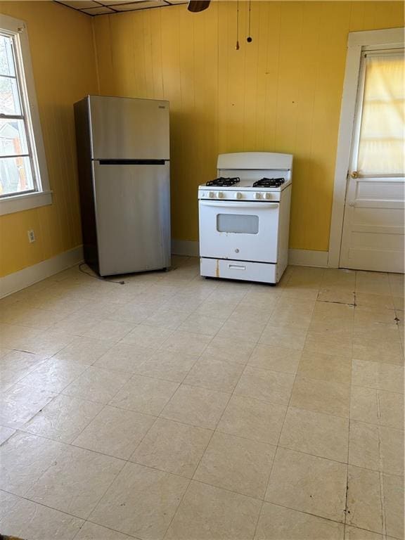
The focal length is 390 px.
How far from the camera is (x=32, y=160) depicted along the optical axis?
345cm

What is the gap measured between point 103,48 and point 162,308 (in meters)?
2.92

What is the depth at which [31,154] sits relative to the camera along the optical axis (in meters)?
3.44

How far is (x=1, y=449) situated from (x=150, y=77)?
11.9 feet

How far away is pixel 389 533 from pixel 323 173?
3044mm

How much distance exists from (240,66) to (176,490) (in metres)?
3.56

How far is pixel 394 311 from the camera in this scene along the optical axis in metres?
2.88

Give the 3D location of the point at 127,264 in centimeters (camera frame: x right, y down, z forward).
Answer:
(-71, -5, 367)

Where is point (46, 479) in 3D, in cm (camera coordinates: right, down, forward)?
(-61, 81, 149)

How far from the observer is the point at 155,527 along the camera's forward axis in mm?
1303

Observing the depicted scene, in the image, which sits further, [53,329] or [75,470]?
[53,329]

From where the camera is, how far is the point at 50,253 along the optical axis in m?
3.73

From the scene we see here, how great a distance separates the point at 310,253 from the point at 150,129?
6.41 feet

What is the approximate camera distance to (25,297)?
3.25 meters

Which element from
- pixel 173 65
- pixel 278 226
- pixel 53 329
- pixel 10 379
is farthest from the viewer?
pixel 173 65

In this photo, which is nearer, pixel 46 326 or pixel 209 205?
pixel 46 326

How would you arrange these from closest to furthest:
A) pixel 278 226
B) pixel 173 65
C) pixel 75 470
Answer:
1. pixel 75 470
2. pixel 278 226
3. pixel 173 65

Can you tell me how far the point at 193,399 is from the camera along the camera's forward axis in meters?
1.95

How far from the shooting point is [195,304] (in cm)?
308

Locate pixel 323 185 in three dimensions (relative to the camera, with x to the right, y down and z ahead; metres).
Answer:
(1.17, -0.81, 3.70)

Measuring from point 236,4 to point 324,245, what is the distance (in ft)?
7.75

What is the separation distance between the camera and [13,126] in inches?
129

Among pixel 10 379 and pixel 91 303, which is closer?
pixel 10 379
